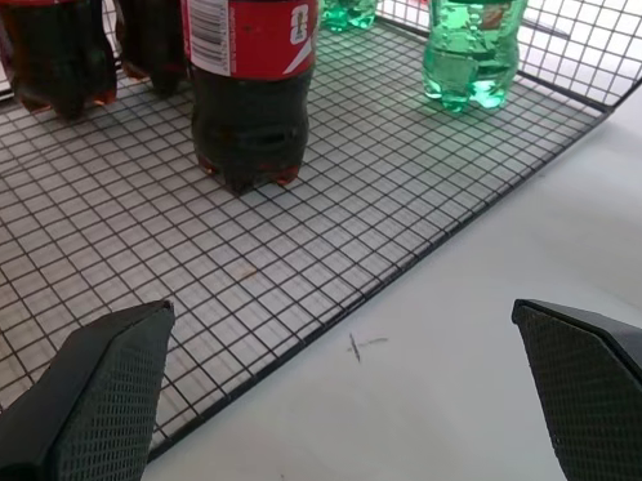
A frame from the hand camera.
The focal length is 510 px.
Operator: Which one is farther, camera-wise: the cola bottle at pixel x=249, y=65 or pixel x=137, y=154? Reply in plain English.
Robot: Comparing pixel x=137, y=154 and the cola bottle at pixel x=249, y=65, the more distant object is pixel x=137, y=154.
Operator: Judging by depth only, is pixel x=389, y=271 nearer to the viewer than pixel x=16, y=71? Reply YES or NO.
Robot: YES
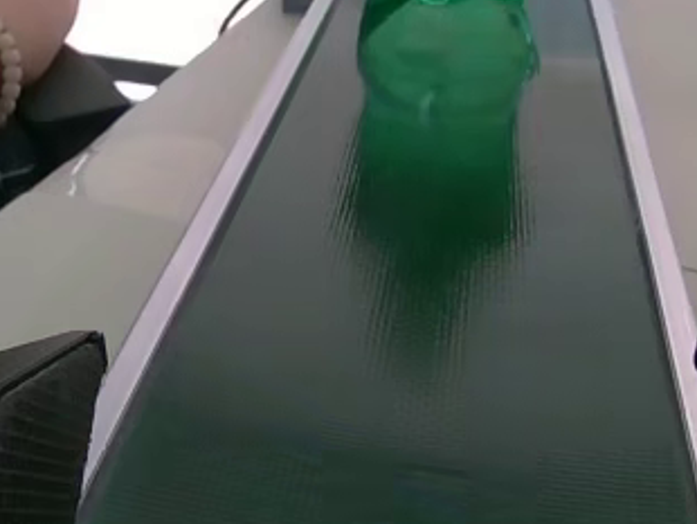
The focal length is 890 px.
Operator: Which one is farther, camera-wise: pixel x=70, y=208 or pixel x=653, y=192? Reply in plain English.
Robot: Comparing pixel x=653, y=192 and pixel x=70, y=208, the more distant object is pixel x=70, y=208.
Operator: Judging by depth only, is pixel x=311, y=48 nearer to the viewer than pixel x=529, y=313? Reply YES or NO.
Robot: NO
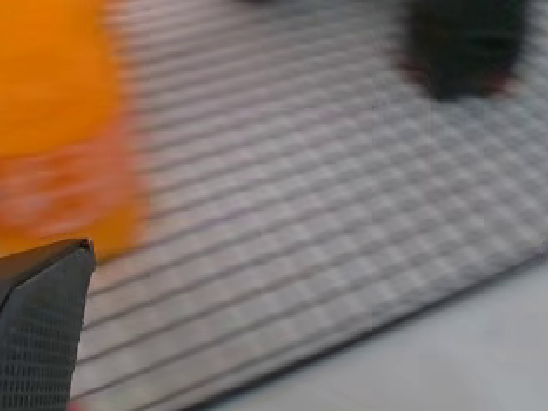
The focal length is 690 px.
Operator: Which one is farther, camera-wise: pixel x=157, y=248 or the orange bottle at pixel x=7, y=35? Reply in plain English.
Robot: Comparing the orange bottle at pixel x=7, y=35 and pixel x=157, y=248, the more distant object is pixel x=157, y=248.
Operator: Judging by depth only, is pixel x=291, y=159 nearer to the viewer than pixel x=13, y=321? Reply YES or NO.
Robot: NO
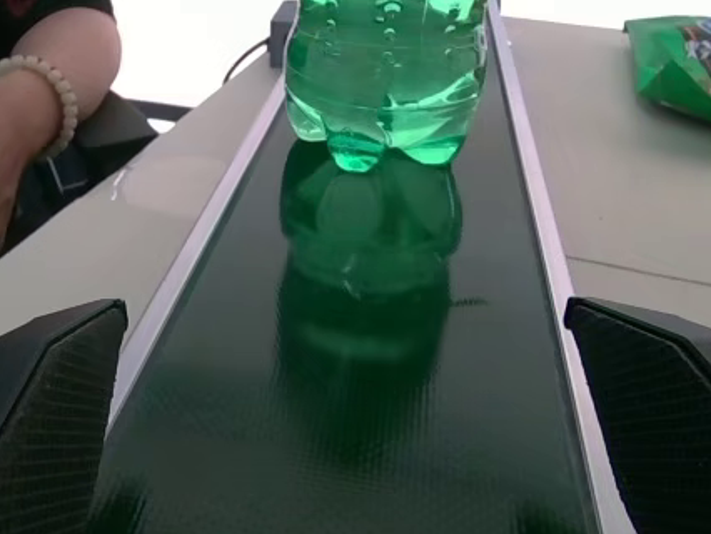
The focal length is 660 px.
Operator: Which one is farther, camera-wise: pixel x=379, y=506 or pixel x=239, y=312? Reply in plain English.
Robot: Comparing pixel x=239, y=312 and pixel x=379, y=506, the more distant object is pixel x=239, y=312.
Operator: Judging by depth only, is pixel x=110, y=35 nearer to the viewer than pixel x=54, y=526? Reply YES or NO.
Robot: NO
